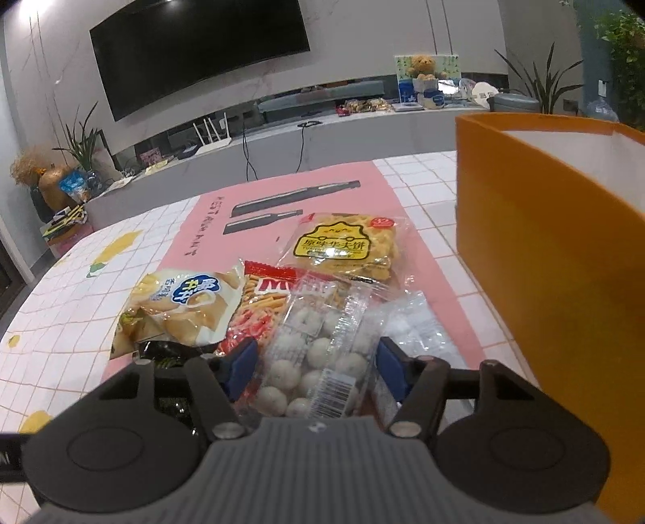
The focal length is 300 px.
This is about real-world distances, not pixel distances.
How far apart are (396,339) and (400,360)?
69 mm

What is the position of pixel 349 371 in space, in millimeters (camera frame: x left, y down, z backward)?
(-14, 45, -134)

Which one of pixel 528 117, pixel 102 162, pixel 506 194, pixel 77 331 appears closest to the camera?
pixel 506 194

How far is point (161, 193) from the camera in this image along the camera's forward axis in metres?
1.446

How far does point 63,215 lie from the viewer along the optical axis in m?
1.375

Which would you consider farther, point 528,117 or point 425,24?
point 425,24

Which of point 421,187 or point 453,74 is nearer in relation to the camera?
point 421,187

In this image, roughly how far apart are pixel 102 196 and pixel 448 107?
1.972 metres

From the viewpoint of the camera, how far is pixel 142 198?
1452mm

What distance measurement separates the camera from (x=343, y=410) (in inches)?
4.59

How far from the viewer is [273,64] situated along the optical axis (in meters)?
1.289

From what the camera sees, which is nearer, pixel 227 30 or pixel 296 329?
pixel 296 329

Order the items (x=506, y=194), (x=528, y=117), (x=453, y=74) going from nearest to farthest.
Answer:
(x=506, y=194), (x=528, y=117), (x=453, y=74)

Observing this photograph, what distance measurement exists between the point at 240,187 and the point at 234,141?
1.105m

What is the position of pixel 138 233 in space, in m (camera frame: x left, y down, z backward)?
(0.288, -0.062, -0.421)

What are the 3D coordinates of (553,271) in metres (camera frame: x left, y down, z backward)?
(-0.110, -0.001, -0.110)

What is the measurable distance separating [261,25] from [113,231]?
1271 millimetres

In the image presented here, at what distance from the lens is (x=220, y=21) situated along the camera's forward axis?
3.430 feet

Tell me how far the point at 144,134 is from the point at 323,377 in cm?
192.7

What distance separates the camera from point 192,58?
115.7 cm

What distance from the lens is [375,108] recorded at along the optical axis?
136.5 centimetres

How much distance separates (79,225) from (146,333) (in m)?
1.867

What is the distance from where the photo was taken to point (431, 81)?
48.13 inches
